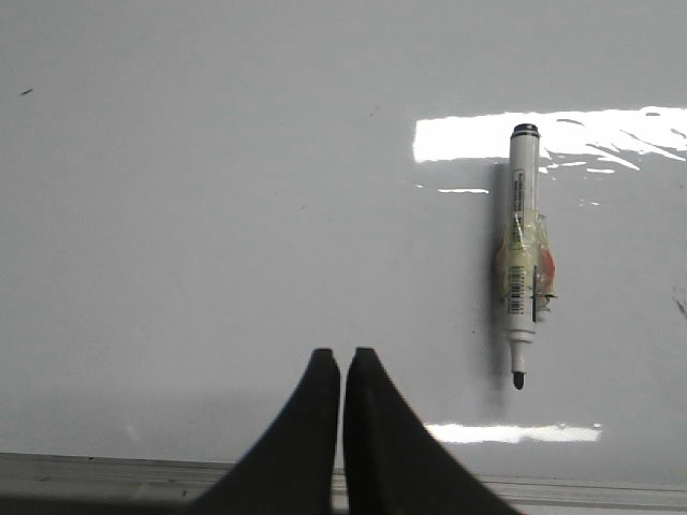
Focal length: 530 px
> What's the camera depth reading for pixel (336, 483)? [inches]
Roughly 3.7 in from the viewpoint.
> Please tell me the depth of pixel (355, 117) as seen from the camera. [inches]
About 12.1 in.
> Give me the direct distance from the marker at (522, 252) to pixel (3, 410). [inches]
Roughly 10.5 in in a straight line.
